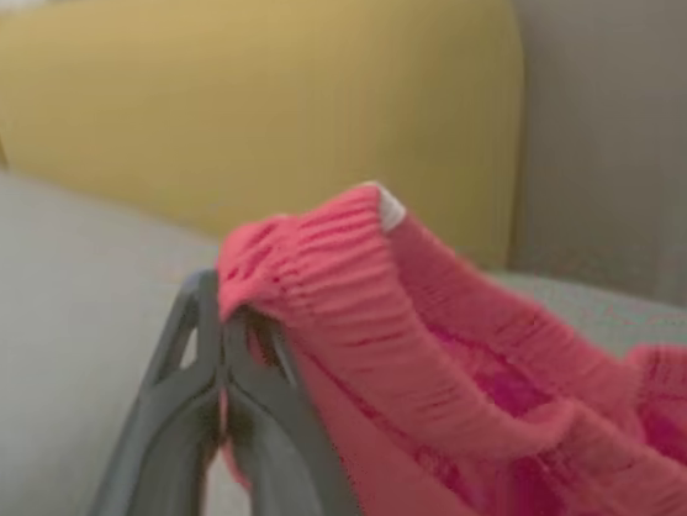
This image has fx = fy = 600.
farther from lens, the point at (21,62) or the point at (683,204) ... the point at (21,62)
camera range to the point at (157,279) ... 0.665 meters
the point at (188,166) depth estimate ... 0.865 meters
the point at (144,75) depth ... 0.866 meters
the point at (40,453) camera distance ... 0.442 meters
